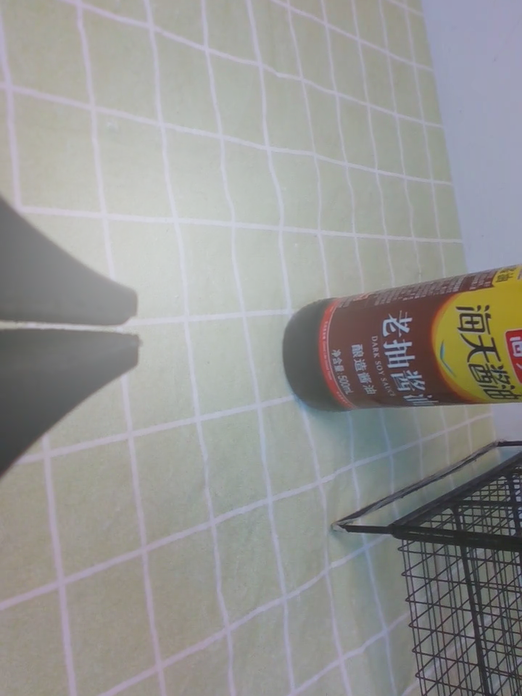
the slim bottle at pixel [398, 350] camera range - 12.1 inches
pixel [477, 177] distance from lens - 20.8 inches
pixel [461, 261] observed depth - 21.3 inches
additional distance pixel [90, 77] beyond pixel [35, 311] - 7.9 inches
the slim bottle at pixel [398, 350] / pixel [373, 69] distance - 10.2 inches
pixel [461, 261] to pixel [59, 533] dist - 15.8 inches
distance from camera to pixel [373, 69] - 18.4 inches
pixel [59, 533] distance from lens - 10.0 inches
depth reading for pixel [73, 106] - 10.8 inches
